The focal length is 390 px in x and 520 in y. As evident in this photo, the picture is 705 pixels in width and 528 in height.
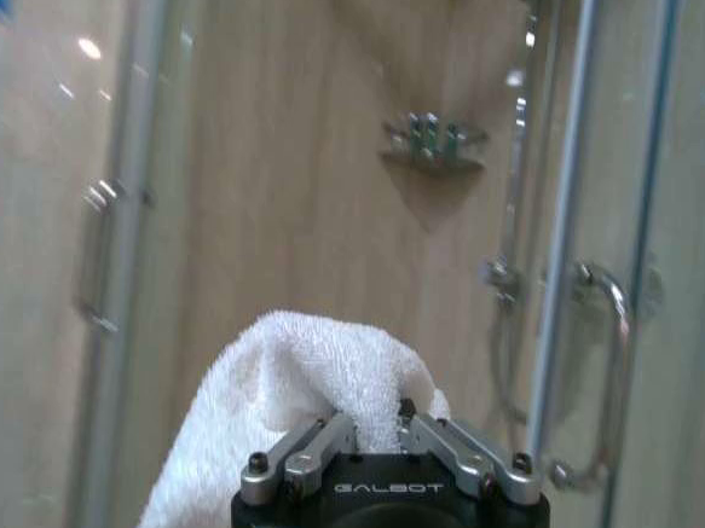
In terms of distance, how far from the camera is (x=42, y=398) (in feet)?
2.825

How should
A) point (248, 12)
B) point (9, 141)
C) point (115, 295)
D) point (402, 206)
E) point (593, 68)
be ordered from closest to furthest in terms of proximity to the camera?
point (593, 68), point (115, 295), point (9, 141), point (248, 12), point (402, 206)

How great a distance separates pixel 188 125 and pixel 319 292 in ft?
1.507

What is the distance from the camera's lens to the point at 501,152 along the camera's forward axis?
3.353ft

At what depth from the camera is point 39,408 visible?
0.859 m

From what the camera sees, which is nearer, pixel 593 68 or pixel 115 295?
pixel 593 68

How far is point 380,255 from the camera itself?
3.879 ft

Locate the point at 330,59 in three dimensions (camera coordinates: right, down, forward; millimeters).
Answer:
(-58, -422, 1102)

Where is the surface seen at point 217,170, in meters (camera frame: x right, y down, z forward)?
(-0.332, -0.171, 0.982)

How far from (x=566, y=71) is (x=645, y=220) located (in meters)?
0.639

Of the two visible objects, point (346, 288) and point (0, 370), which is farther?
point (346, 288)

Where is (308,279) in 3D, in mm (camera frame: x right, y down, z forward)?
(-119, 33, 1098)

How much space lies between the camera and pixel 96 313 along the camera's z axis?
1.706ft

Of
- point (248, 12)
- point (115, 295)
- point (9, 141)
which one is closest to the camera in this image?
point (115, 295)

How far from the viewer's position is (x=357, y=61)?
1133mm

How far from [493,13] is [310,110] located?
55.0 centimetres

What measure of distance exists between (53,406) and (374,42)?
1.057 metres

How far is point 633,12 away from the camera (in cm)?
34.6

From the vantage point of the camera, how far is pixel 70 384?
0.878 m

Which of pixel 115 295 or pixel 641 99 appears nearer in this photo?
pixel 641 99

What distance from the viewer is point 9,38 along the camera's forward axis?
828mm

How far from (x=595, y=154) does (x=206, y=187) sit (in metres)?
0.850

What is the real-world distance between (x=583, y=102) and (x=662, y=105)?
0.068m
